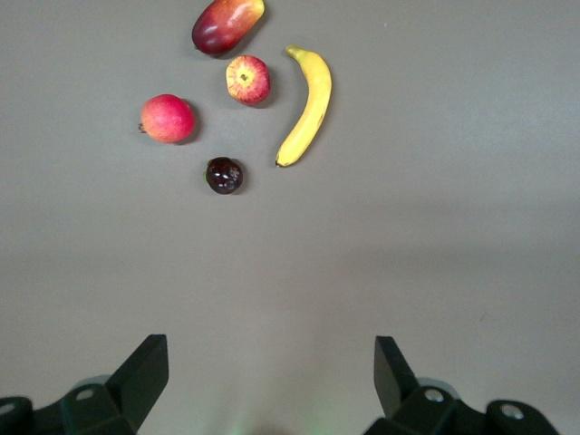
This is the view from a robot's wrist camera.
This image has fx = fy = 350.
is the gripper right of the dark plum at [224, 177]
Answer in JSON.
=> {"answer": true}
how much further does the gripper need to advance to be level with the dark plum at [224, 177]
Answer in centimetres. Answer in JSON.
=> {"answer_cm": 40.7}
